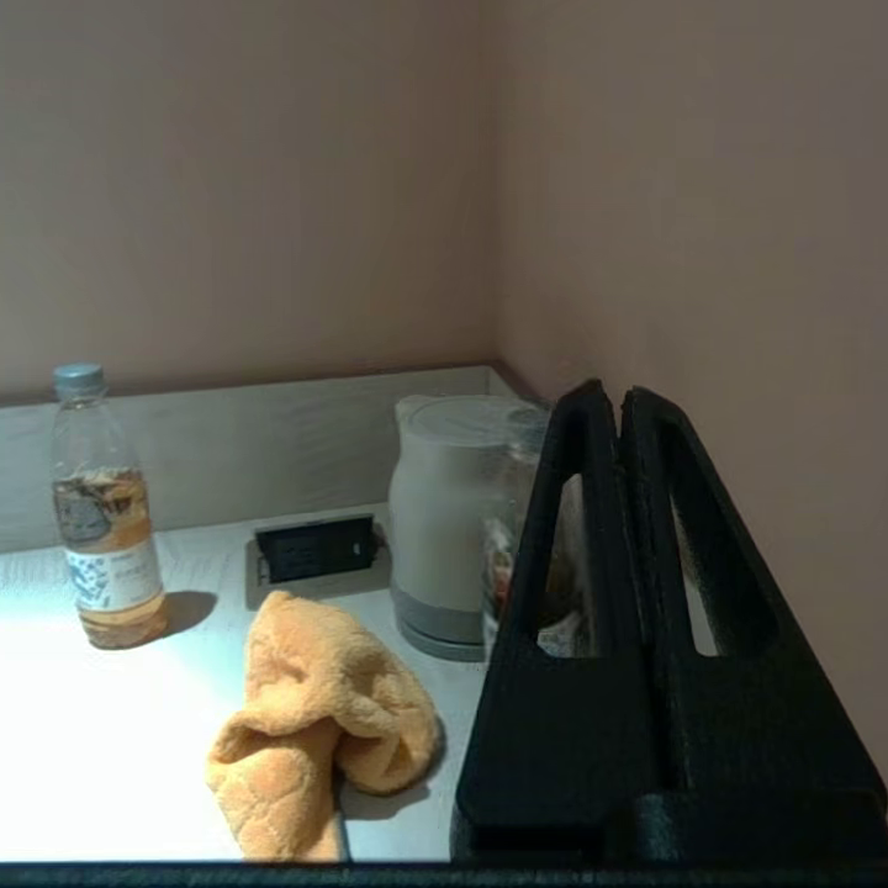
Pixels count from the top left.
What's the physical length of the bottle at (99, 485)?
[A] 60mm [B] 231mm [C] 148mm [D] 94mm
[B]
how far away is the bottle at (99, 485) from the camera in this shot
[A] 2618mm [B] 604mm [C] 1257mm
[B]
